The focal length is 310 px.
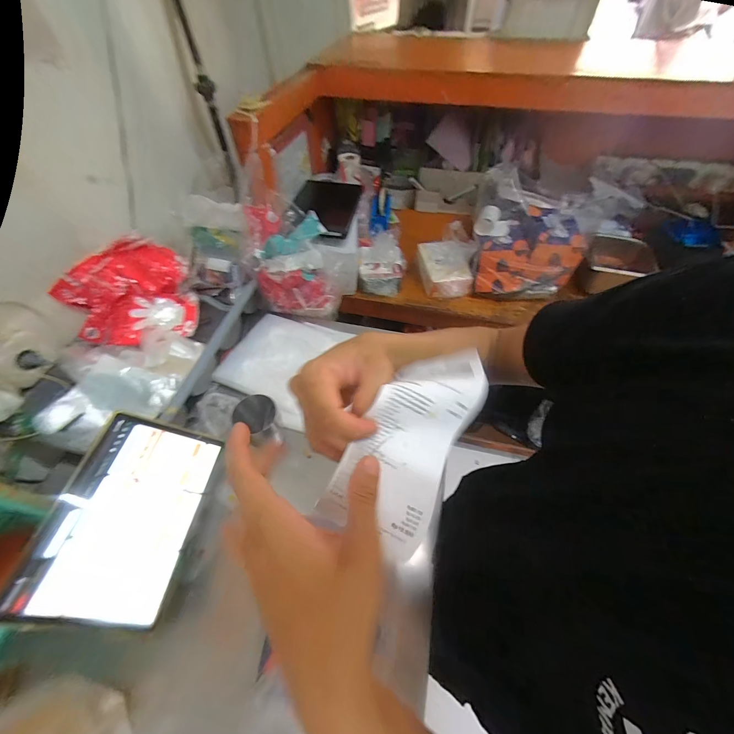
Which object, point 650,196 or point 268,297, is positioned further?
point 650,196

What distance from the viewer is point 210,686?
0.43 meters

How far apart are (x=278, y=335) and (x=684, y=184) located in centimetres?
151.8

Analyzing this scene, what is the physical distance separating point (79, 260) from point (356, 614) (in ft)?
2.82

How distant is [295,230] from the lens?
0.70 meters

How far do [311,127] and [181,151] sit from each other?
368 mm

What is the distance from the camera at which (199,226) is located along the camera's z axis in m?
0.76

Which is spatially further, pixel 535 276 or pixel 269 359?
pixel 535 276

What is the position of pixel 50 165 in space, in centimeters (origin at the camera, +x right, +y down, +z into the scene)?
(-61.1, -38.9, 59.8)

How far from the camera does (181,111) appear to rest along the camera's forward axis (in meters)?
0.78

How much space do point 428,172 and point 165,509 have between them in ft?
3.89

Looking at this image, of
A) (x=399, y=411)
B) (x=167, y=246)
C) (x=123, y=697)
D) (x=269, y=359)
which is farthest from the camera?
(x=167, y=246)

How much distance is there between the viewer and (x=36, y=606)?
0.35m

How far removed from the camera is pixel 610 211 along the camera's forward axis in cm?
102.7

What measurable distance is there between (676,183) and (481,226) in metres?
0.89

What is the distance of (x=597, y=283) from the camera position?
0.81 metres

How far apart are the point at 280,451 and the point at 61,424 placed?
0.37 metres

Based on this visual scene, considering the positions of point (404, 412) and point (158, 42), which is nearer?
point (404, 412)

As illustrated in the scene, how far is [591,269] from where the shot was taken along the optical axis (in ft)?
2.60

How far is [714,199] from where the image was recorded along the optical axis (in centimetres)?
110.4

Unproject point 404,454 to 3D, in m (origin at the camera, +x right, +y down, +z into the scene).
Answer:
(0.030, 0.069, 0.244)

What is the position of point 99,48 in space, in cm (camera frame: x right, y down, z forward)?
(-53.0, -63.1, 61.5)

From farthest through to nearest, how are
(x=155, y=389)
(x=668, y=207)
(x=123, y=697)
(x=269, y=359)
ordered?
(x=668, y=207)
(x=269, y=359)
(x=155, y=389)
(x=123, y=697)
